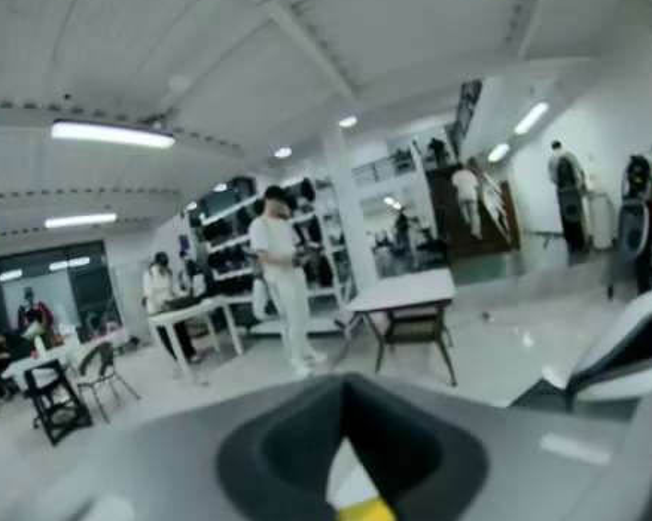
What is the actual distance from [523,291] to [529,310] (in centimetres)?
27.4

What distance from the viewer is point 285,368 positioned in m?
2.080

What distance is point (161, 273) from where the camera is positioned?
2683mm

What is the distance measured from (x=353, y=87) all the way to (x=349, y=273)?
2.308 meters

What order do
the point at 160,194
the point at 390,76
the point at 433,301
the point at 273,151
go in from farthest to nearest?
the point at 160,194 > the point at 273,151 > the point at 390,76 > the point at 433,301

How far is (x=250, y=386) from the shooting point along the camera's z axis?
6.128 feet

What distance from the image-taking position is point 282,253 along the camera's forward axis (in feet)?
6.090

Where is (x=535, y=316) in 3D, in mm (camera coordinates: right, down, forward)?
(1983, 532, 1599)

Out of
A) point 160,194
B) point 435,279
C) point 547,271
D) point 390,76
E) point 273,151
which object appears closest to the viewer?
point 435,279

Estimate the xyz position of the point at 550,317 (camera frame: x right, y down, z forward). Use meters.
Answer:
(2.043, 0.525, 1.464)

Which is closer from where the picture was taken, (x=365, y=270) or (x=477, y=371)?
(x=477, y=371)

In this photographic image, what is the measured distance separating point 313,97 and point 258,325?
3126 millimetres

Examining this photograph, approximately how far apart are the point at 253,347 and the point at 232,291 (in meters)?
0.888

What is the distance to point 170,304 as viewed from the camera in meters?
2.407

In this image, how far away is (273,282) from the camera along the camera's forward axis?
1845 mm

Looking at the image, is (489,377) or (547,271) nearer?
(489,377)

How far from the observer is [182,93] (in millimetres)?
1743

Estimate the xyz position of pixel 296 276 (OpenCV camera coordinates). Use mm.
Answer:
(-252, 135, 1935)

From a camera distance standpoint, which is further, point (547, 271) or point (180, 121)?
point (180, 121)

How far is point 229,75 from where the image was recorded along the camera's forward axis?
1742 millimetres

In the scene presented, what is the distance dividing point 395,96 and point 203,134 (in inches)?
96.62

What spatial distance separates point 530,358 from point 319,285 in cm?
211.9

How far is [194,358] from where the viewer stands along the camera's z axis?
2.760m
